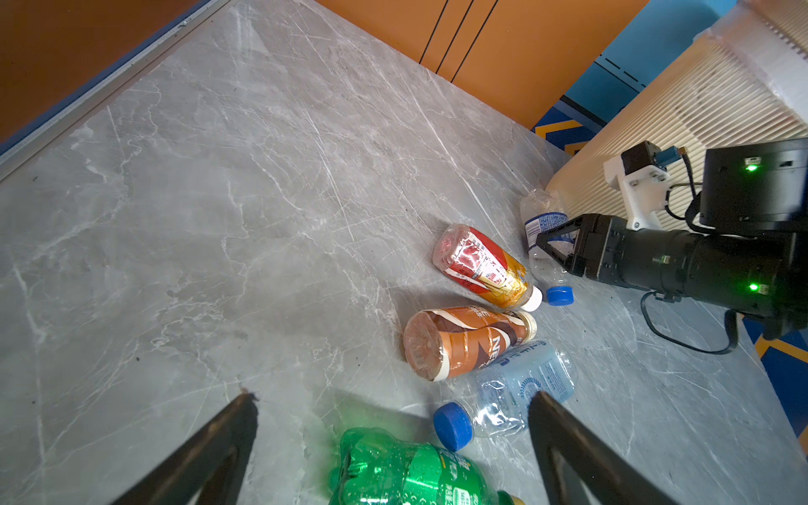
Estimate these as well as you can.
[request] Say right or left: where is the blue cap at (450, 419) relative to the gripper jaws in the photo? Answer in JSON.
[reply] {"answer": "right"}
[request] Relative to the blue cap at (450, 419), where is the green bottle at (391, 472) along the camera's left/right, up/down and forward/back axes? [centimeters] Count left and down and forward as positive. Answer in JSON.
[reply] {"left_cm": 4.9, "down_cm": 0.8, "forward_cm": -4.5}
